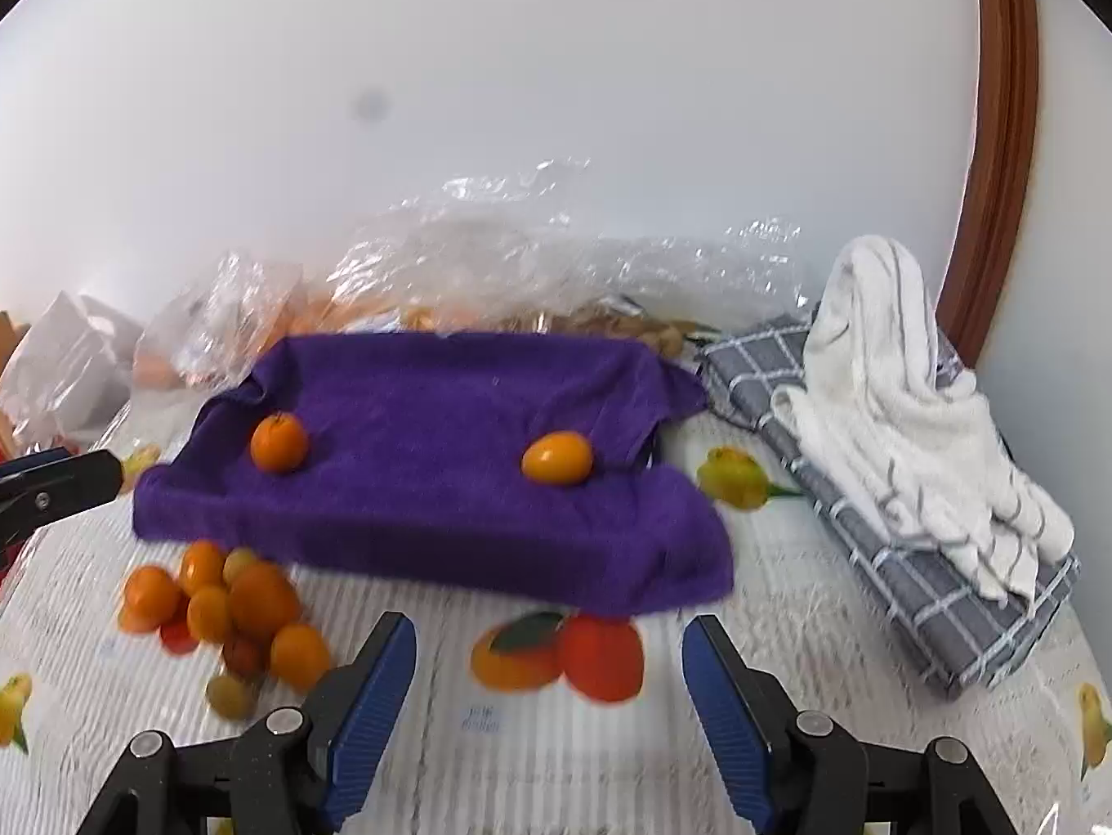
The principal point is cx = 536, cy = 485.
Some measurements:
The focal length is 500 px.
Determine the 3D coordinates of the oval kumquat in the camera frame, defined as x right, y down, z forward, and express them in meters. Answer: (0.004, -0.021, 0.295)
